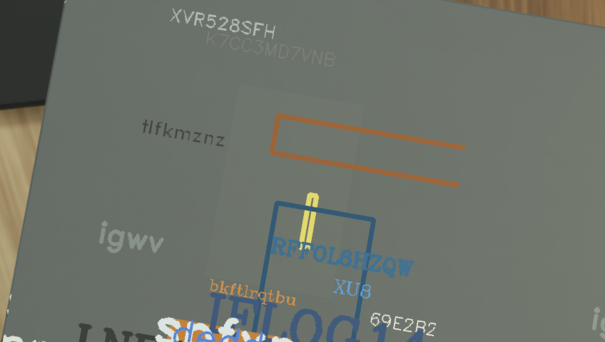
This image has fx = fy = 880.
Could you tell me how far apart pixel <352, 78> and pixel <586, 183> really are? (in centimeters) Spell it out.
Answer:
eight centimetres
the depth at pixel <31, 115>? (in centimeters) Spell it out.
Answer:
thirty-seven centimetres
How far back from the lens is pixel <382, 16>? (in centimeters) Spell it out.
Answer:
twenty-seven centimetres
